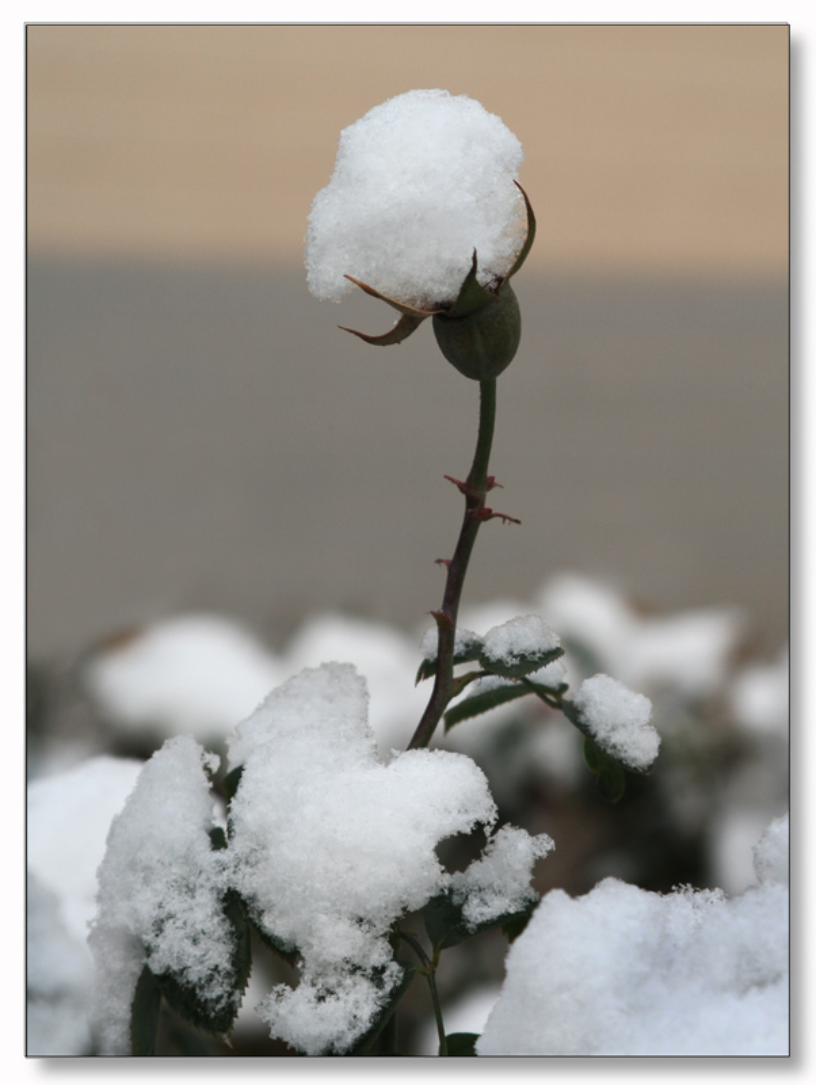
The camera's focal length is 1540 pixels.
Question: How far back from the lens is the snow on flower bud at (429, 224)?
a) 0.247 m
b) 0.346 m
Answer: a)

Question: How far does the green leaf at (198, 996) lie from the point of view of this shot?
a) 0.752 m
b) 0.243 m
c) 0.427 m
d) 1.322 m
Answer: b)

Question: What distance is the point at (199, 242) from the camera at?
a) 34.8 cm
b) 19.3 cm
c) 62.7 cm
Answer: a)

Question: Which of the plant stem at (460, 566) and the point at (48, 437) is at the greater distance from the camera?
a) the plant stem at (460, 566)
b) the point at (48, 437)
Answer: b)

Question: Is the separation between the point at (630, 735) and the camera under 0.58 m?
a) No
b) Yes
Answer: b)

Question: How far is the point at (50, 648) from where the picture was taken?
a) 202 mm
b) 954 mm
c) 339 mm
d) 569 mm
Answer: c)

